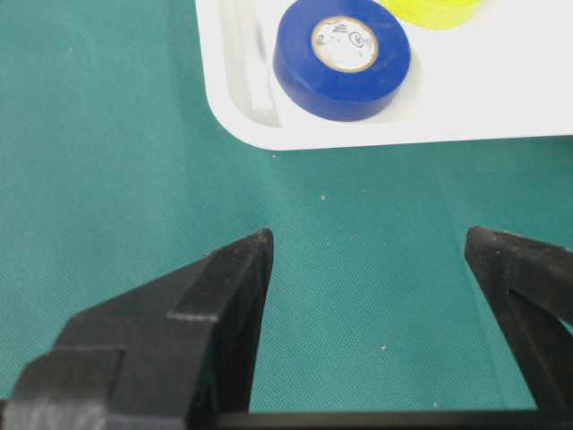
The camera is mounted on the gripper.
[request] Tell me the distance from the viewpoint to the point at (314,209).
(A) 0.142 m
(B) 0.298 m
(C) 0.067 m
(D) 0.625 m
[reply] (B) 0.298 m
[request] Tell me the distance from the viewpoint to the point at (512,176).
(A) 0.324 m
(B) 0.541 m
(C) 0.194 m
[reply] (A) 0.324 m
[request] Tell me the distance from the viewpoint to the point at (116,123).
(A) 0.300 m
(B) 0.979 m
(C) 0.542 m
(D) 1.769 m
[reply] (A) 0.300 m
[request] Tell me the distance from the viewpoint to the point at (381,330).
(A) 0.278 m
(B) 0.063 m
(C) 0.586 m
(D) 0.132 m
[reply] (A) 0.278 m
